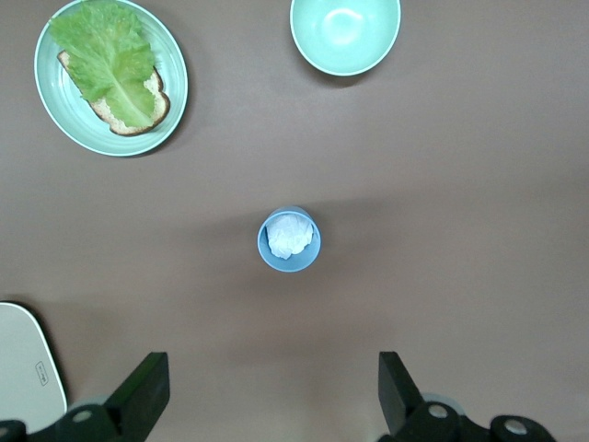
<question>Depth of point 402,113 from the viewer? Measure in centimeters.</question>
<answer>50.8 cm.</answer>
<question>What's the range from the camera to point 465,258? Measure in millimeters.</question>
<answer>561 mm.</answer>
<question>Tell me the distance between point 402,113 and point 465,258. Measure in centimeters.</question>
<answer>24.7 cm.</answer>
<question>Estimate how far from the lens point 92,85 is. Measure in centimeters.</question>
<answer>46.7 cm.</answer>
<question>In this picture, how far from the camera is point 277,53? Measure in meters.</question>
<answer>0.487 m.</answer>
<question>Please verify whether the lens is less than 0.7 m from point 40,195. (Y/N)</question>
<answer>Y.</answer>
